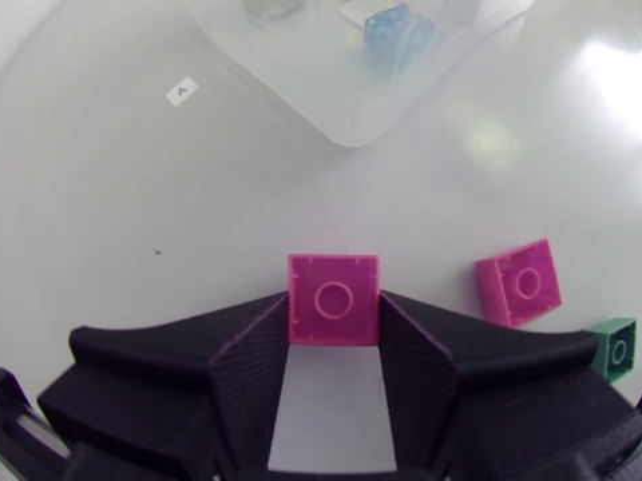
red brick pixel: (333, 297)
